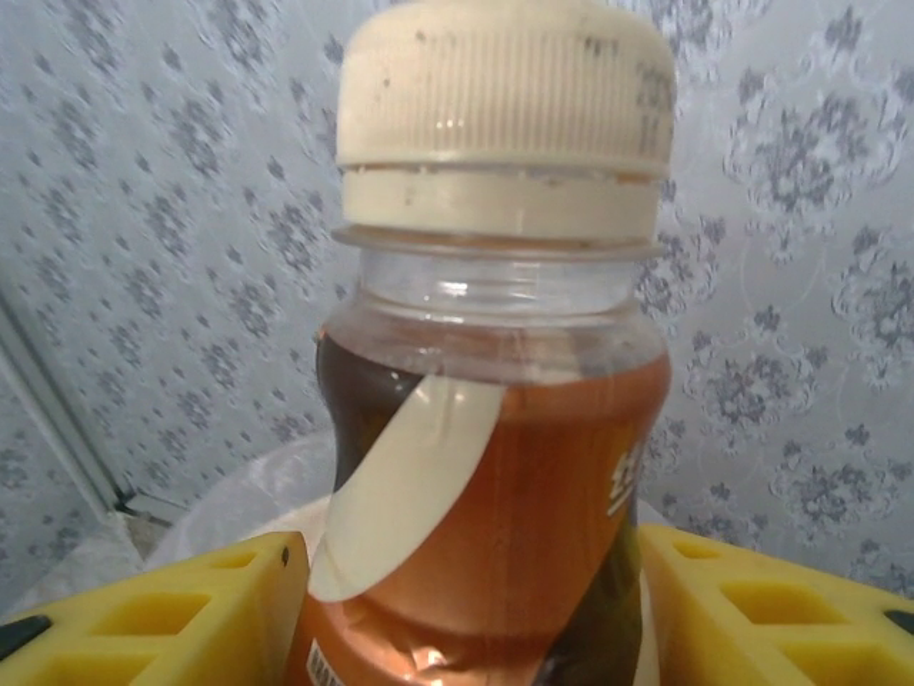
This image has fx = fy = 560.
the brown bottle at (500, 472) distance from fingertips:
4.1 cm.
